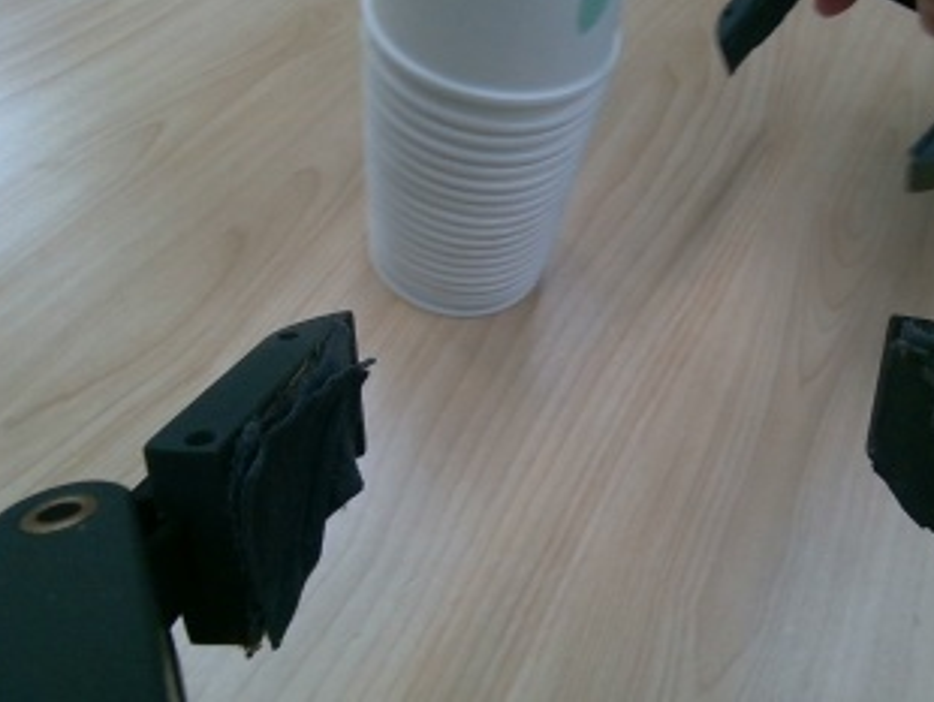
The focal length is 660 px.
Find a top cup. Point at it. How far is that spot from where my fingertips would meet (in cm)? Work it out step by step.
Where the fingertips would meet: at (609, 352), depth ~ 11.2 cm
Top cup: at (501, 34), depth ~ 15.6 cm
Ahead = object depth - fingertip depth = 15.6 - 11.2 = 4.4 cm
Right of the fingertips ~ -2.2 cm
Down from the fingertips ~ -7.5 cm
Straight-line distance = sqrt(ahead**2 + right**2 + down**2) = sqrt(4.4**2 + (-2.2)**2 + (-7.5)**2) = 9.0 cm
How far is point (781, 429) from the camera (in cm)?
25.6
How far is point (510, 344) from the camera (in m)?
0.251
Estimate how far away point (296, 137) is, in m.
0.282
